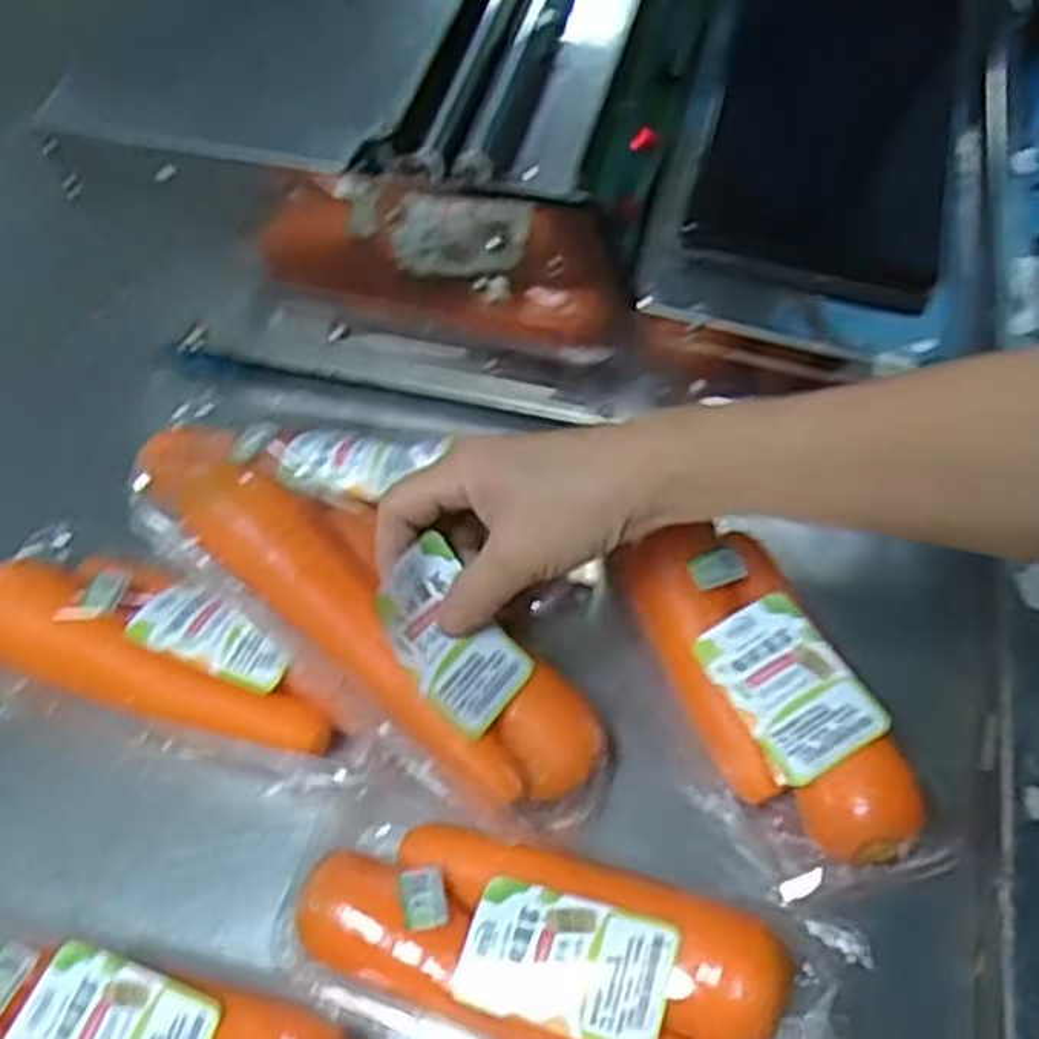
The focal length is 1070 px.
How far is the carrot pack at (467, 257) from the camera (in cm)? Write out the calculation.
Edge pixels: (258, 238), (624, 290)
True size ≈ 20.9 cm
Size in pixels = sqrt((624 - 258)^2 + (290 - 238)^2) = 370 px
Distance from the camera = focal length * true size / size in pixels = 1070 * 20.9 / 370 = 60.4 cm
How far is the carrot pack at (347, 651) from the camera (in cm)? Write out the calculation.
Edge pixels: (154, 437), (585, 814)
True size ≈ 24.4 cm
Size in pixels = sqrt((585 - 154)^2 + (814 - 437)^2) = 573 px
Distance from the camera = focal length * true size / size in pixels = 1070 * 24.4 / 573 = 45.6 cm
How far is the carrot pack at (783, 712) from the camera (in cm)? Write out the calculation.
Edge pixels: (666, 529), (857, 886)
True size ≈ 18.6 cm
Size in pixels = sqrt((857 - 666)^2 + (886 - 529)^2) = 405 px
Distance from the camera = focal length * true size / size in pixels = 1070 * 18.6 / 405 = 49.1 cm
